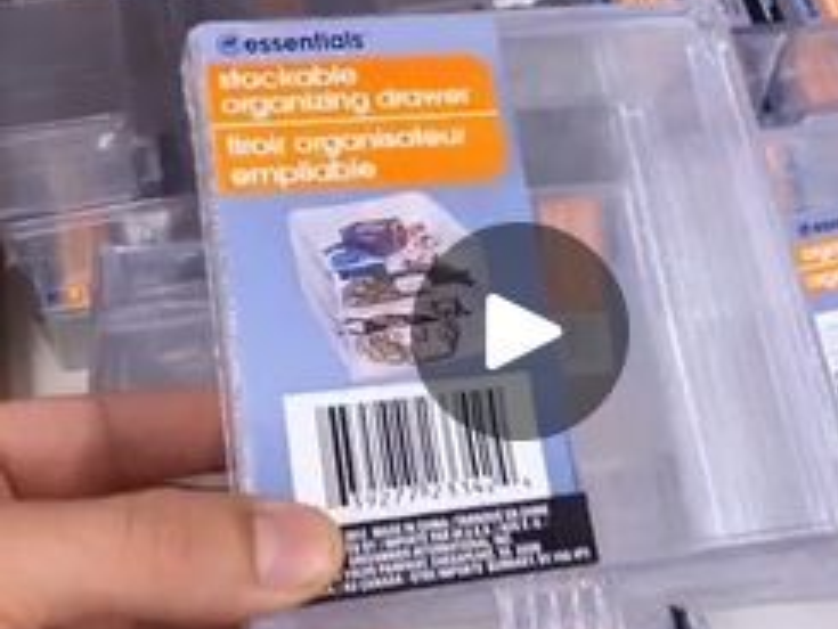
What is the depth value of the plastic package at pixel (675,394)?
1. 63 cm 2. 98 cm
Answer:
1. 63 cm
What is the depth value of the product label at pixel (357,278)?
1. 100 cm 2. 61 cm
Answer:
2. 61 cm
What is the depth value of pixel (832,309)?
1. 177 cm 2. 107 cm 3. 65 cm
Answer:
3. 65 cm
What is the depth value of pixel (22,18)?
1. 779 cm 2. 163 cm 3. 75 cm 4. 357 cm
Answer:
3. 75 cm
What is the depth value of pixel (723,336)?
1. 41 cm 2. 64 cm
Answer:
2. 64 cm
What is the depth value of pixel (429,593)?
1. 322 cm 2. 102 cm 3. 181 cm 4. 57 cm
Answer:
4. 57 cm
